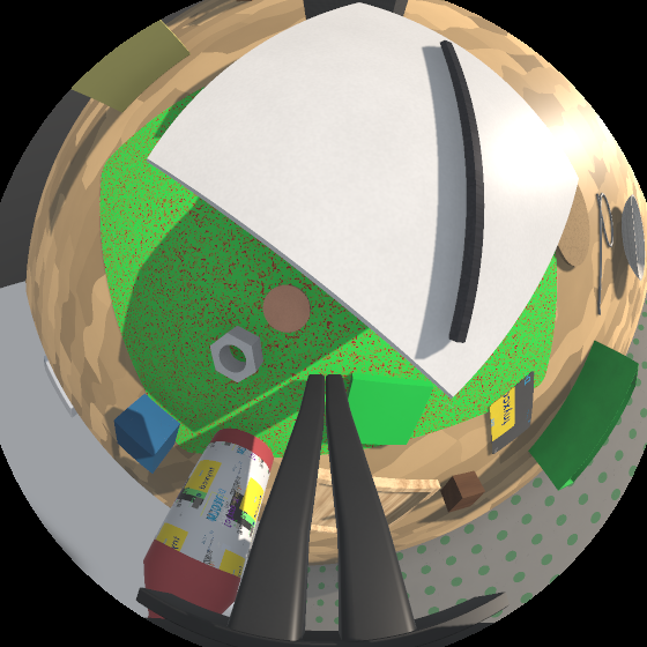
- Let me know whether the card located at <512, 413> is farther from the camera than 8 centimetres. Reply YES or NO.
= YES.
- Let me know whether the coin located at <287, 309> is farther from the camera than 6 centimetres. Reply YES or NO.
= YES.
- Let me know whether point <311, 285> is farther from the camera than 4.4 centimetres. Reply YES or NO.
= YES.
